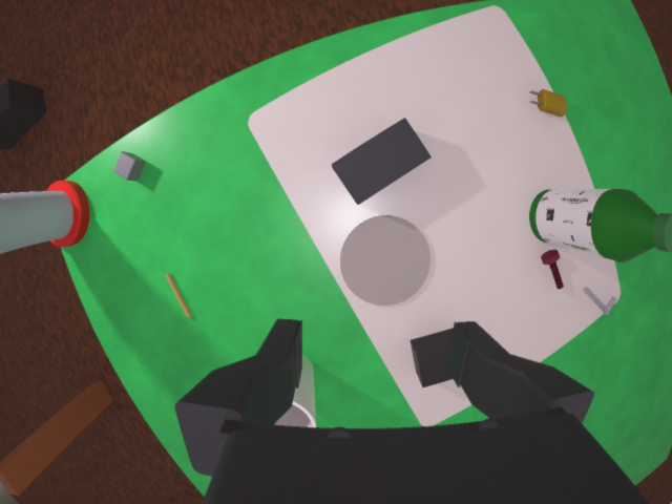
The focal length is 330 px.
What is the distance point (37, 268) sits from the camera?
116.9 cm

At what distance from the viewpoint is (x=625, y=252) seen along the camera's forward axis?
20.4cm

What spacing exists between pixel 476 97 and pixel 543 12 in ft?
0.634

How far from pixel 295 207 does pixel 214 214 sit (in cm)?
9.2

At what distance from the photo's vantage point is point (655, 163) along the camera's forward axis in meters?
0.325

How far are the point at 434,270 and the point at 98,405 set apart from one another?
1633 millimetres

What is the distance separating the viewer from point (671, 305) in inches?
14.22

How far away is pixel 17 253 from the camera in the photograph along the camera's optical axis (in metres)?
1.159

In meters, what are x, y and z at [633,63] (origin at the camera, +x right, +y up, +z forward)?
(0.464, 0.294, 0.301)

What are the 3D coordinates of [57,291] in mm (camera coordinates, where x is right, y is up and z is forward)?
(-1349, -191, 1185)

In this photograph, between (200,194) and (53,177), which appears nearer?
(200,194)

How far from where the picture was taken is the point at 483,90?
1.050 feet

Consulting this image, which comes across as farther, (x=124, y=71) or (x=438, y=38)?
(x=124, y=71)

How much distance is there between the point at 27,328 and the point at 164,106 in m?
1.450

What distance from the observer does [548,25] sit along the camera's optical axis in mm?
301

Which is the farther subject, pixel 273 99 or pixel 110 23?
pixel 110 23

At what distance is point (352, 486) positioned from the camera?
45mm
